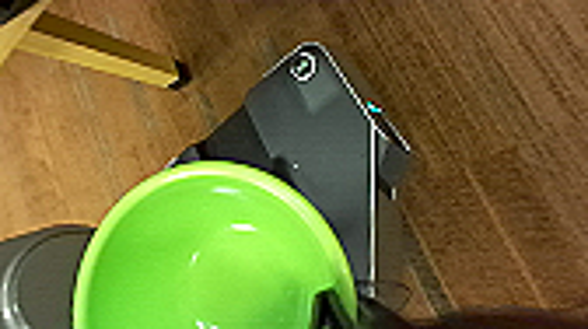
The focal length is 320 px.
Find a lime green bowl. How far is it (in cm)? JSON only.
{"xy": [215, 257], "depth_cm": 18.9}
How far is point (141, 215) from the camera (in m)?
0.17
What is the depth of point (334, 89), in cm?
62.1
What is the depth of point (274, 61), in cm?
100.4
